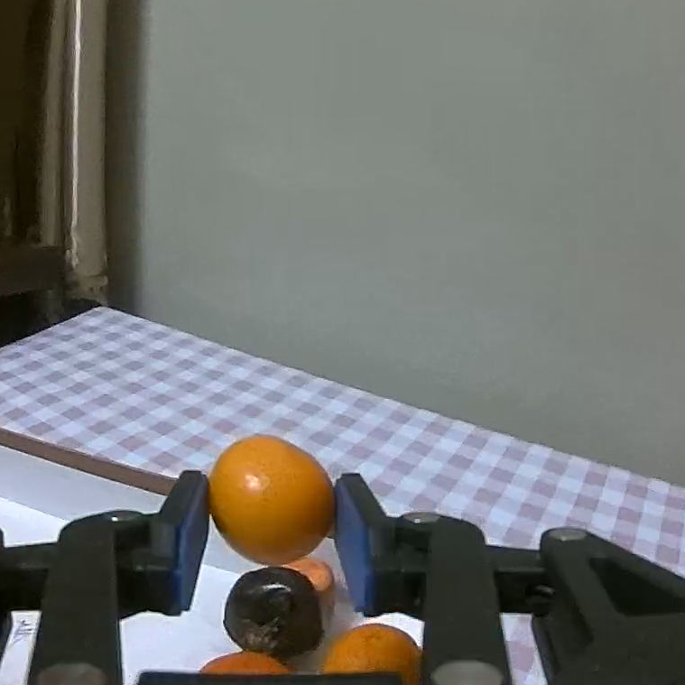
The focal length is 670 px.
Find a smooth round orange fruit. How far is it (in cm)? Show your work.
Position in the image: (270, 496)
Endpoints: (222, 452), (316, 545)
Span in the image = sqrt((316 - 222)^2 + (545 - 452)^2) = 132 px
Real span: about 2.8 cm
Depth = focal length * real span / span in the image = 670 * 2.8 / 132 = 14.2 cm
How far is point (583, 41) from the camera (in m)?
0.402
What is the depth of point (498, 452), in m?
0.441
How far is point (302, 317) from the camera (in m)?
0.601
